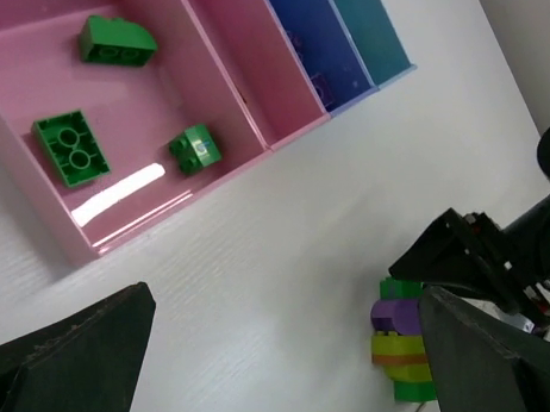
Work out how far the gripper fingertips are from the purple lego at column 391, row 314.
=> About 33.7 centimetres from the purple lego at column 391, row 314.
